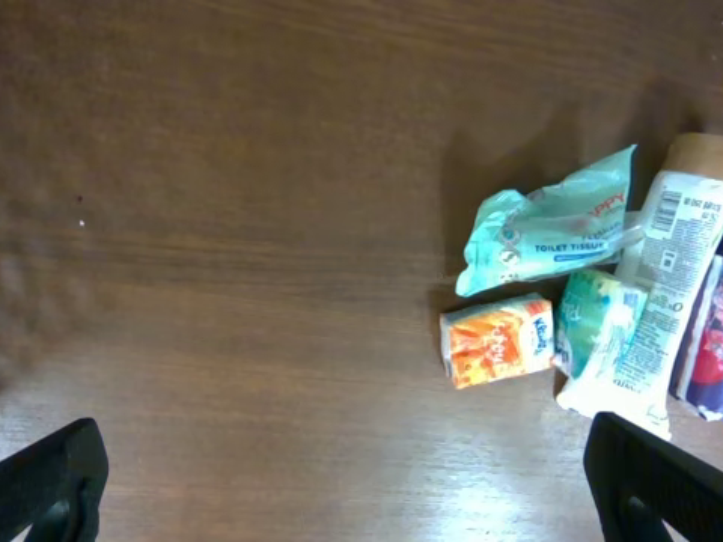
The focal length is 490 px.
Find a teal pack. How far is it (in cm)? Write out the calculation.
Pixel: (546, 226)
Opposite edges: (463, 257), (627, 200)
Size in the image = √((627 - 463)² + (257 - 200)²) = 174 px
True size ≈ 10.6 cm
Depth = focal length × true size / size in the image = 490 × 10.6 / 174 = 29.9 cm
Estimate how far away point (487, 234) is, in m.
0.310
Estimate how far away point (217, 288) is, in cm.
33.1
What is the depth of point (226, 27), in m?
0.292
